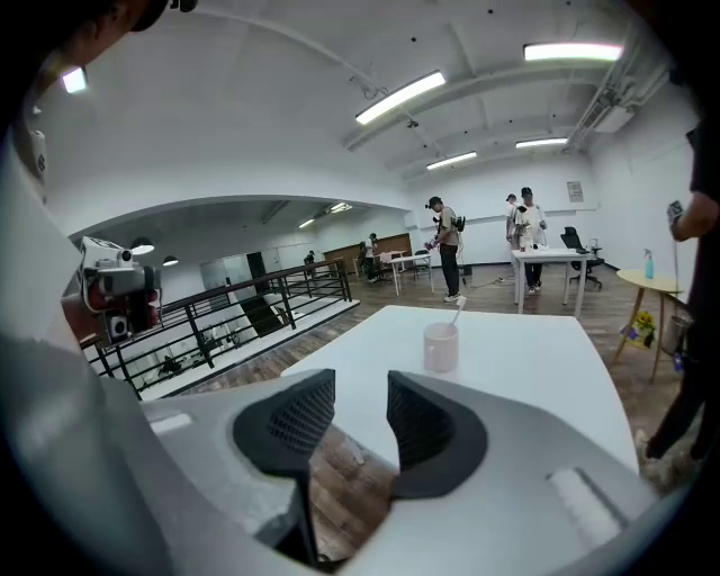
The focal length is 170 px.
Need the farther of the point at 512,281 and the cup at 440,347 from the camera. point at 512,281
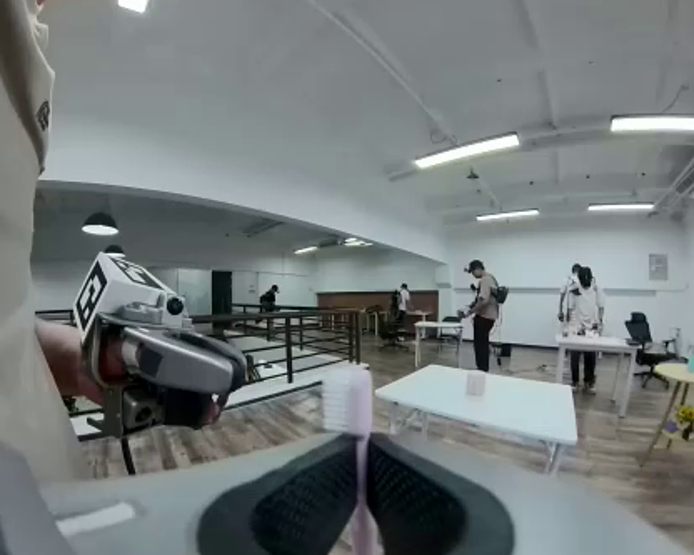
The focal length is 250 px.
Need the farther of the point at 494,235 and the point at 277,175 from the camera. point at 494,235
